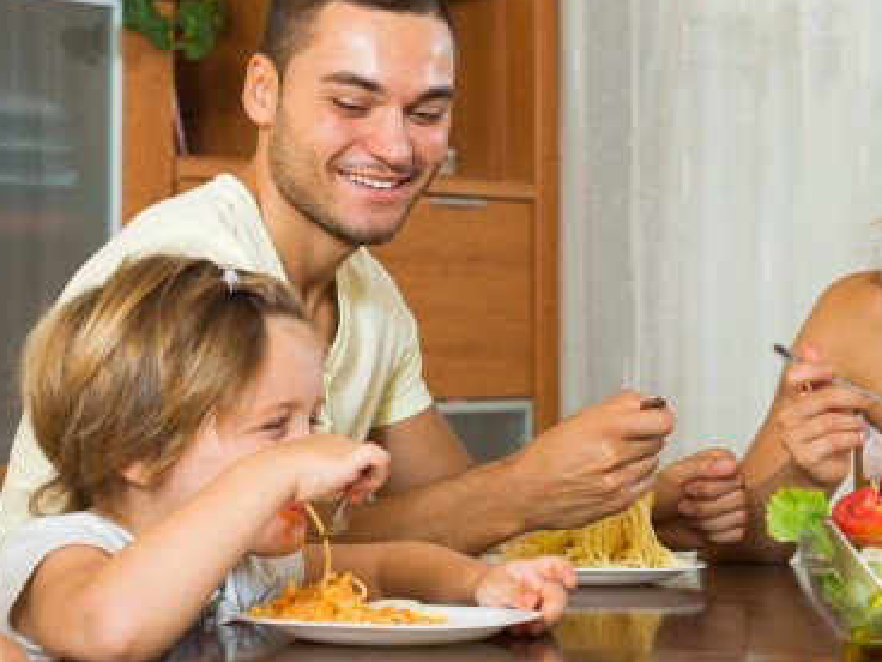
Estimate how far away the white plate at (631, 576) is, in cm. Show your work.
Endpoints: (575, 576), (702, 568)
Real size: about 12.2 cm
Size in pixels = sqrt((702 - 575)^2 + (576 - 568)^2) = 127 px
Focal length: about 2280 px
Depth = focal length * real size / size in pixels = 2280 * 12.2 / 127 = 219.0 cm
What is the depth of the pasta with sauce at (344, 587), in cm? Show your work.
Endpoints: (247, 614), (432, 614)
Real size: about 14.2 cm
Size in pixels = 432 - 247 = 185 px
Depth = focal length * real size / size in pixels = 2280 * 14.2 / 185 = 175.0 cm
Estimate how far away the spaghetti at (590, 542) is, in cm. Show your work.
Endpoints: (499, 555), (654, 502)
Real size: about 16.8 cm
Size in pixels = sqrt((654 - 499)^2 + (555 - 502)^2) = 164 px
Depth = focal length * real size / size in pixels = 2280 * 16.8 / 164 = 233.6 cm
